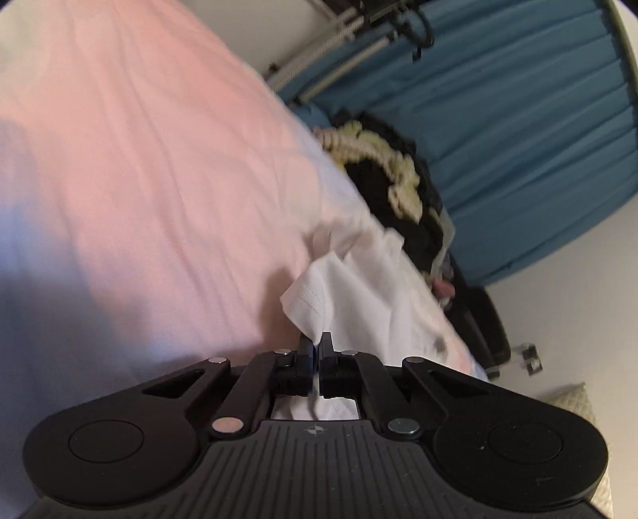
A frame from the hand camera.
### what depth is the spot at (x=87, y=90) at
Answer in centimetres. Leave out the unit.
11.9

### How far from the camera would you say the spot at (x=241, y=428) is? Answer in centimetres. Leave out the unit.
6.1

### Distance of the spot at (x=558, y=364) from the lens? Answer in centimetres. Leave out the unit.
114.4

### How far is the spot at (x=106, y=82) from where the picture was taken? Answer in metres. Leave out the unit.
0.131

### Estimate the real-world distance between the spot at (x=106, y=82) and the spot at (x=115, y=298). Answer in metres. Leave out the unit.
0.146

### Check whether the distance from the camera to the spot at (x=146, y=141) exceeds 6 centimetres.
yes

